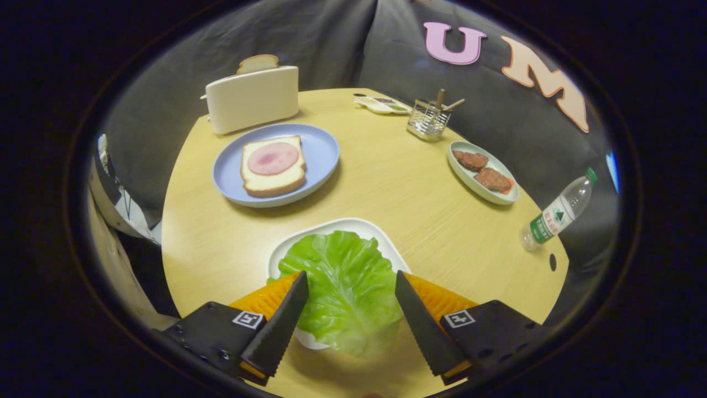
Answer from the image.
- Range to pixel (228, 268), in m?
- 0.168 meters
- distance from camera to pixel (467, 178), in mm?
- 297 millimeters
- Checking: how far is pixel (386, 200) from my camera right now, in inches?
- 10.8 inches
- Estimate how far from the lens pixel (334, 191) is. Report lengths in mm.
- 273 millimeters
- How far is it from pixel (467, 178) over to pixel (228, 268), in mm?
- 416 millimeters
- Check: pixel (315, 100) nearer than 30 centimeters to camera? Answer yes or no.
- No
